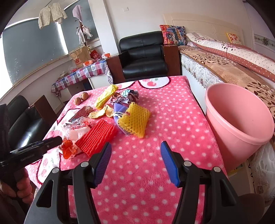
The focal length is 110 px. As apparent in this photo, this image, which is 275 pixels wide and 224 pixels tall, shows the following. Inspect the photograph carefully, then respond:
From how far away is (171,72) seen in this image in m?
1.193

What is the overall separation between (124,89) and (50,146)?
32.0 centimetres

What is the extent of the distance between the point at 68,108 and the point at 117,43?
1.771 m

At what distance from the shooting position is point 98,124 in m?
0.245

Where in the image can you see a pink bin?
(240,124)

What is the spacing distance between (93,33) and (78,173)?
2.234 meters

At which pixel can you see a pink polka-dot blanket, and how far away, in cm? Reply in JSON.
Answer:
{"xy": [155, 124], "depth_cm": 23.0}

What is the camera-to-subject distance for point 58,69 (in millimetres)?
1602

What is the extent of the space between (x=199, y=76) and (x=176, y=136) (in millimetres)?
733

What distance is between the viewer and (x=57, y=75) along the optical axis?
62.51 inches

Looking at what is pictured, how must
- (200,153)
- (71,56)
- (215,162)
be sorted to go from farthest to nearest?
(71,56) > (200,153) > (215,162)

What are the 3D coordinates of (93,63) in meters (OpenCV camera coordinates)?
(-0.671, -0.831, 1.387)

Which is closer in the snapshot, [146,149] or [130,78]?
[146,149]

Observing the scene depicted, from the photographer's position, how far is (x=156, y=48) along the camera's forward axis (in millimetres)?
1354

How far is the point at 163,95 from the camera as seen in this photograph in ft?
1.000

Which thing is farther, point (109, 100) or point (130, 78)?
point (130, 78)

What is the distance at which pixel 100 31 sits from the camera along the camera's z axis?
1.365 m

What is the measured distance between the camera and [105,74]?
1.312m

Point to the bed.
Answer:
(223, 69)

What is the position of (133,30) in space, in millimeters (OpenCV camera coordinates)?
(-60, -1514, 1402)
